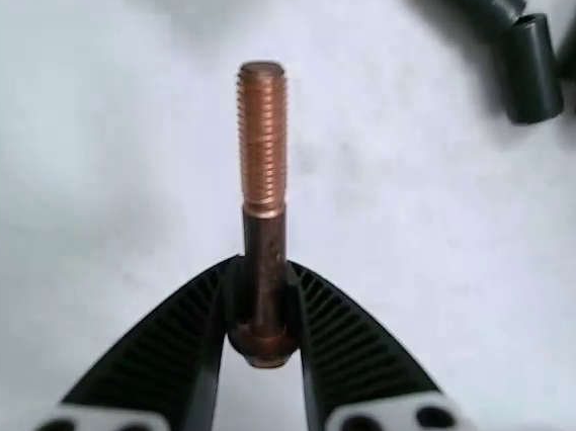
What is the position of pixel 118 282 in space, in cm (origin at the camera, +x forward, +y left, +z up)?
(20.6, 7.6, -3.0)

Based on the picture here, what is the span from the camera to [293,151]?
0.180 m

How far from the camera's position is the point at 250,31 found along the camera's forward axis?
6.36 inches

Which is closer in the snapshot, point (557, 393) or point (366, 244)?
point (366, 244)

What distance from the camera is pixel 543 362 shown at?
0.225 metres

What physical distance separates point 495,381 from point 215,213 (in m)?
0.162

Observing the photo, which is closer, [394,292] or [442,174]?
[442,174]

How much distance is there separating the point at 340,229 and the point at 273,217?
3.53 inches

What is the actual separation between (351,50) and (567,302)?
0.151 metres

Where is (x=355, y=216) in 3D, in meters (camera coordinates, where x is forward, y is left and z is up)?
(0.192, -0.029, 0.000)

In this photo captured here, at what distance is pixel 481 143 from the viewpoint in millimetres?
179

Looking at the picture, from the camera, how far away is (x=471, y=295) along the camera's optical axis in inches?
8.22

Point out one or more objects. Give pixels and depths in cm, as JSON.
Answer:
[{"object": "bolt", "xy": [261, 167], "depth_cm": 10.2}]

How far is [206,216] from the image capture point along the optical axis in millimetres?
192

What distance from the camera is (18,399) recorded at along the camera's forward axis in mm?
235

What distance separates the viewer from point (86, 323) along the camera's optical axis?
215 millimetres

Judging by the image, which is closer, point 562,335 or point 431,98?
point 431,98

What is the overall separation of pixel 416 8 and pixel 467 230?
9.2 centimetres
